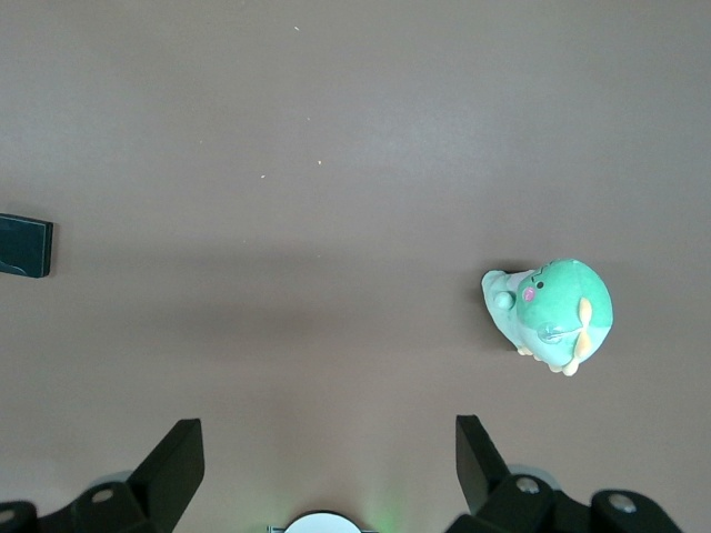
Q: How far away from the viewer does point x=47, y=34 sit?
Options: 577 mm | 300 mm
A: 577 mm
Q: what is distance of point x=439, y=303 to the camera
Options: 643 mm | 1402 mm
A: 643 mm
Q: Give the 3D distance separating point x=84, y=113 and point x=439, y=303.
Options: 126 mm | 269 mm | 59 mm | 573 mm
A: 573 mm
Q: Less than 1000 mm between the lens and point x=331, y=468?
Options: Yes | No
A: Yes
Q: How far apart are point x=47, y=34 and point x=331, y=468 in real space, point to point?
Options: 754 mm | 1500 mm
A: 754 mm
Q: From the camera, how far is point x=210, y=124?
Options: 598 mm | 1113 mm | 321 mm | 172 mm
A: 598 mm
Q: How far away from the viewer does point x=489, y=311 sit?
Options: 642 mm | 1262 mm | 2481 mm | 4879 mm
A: 642 mm
